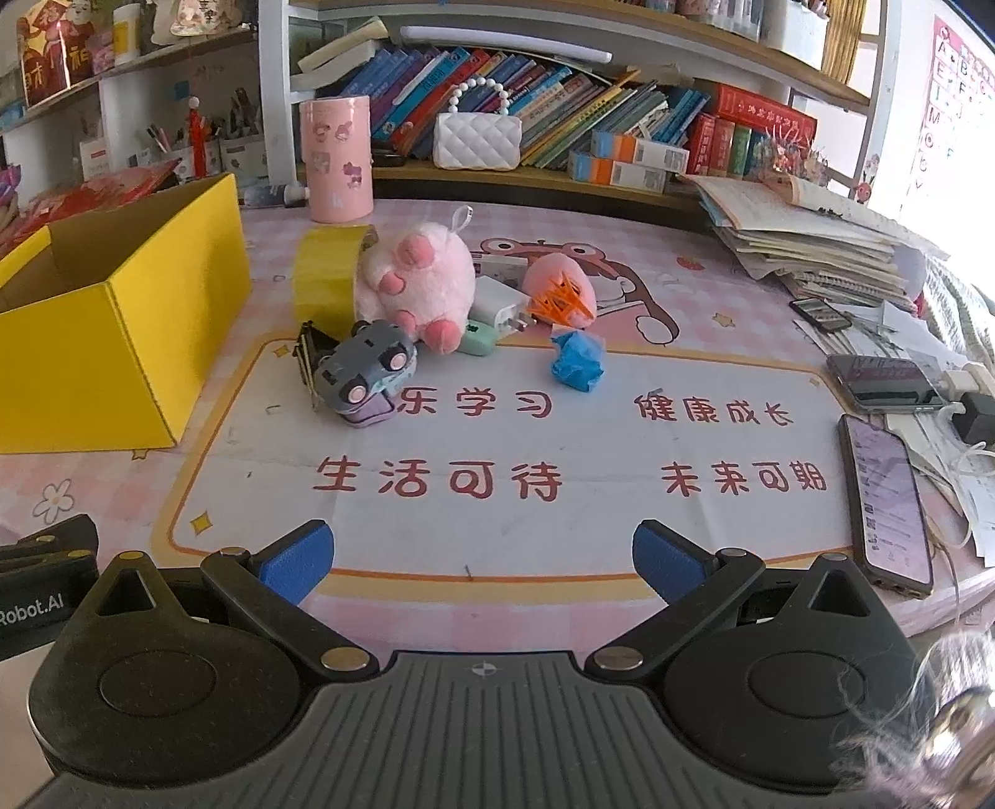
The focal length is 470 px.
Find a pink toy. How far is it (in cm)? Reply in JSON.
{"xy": [416, 279], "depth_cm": 28.4}
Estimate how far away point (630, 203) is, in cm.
63.9
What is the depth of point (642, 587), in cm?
21.1
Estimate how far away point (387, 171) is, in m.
0.617
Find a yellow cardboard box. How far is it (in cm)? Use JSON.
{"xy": [119, 307], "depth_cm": 18.4}
